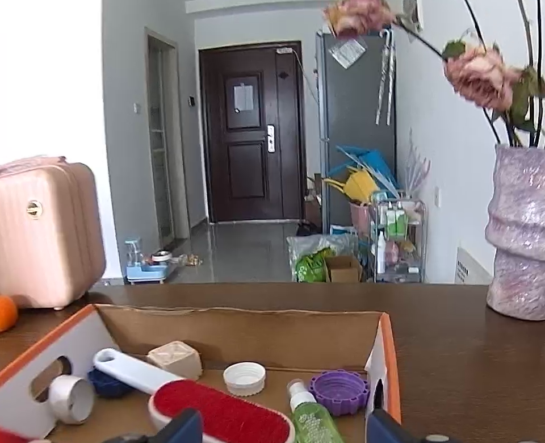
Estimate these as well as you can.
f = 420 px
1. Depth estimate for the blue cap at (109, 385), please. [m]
0.363 m
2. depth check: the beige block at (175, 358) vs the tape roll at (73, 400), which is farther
The beige block
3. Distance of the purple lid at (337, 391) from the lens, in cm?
33.8 cm
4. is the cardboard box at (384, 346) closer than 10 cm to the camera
No
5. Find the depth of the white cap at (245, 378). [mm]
374 mm
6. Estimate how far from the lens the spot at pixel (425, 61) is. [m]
1.960 m
